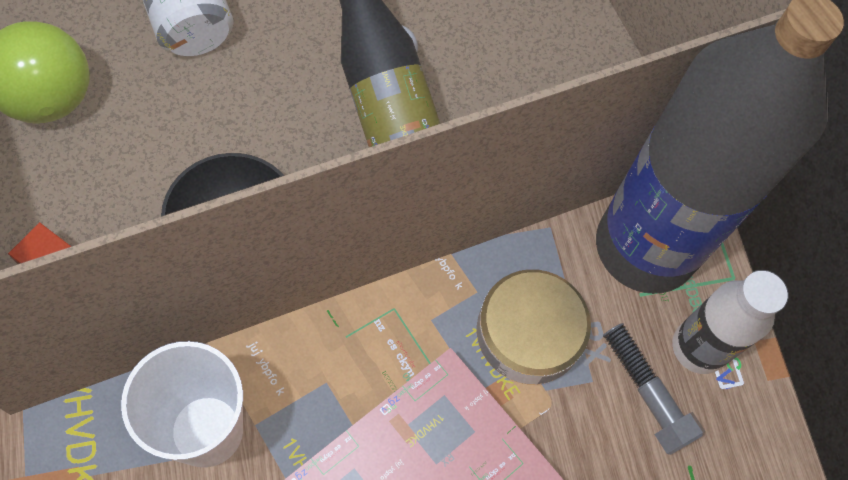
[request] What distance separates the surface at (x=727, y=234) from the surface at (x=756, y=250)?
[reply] Roughly 44.8cm.
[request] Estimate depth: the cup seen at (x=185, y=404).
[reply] Roughly 69.2cm.
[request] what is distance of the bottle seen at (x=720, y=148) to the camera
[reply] Roughly 54.9cm.
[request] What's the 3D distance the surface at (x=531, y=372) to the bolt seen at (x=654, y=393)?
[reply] Roughly 9.6cm.
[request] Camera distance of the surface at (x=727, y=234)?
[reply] Roughly 66.0cm.
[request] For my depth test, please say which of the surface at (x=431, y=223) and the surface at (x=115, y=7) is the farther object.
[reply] The surface at (x=115, y=7).
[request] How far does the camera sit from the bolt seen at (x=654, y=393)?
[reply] Roughly 70.0cm.
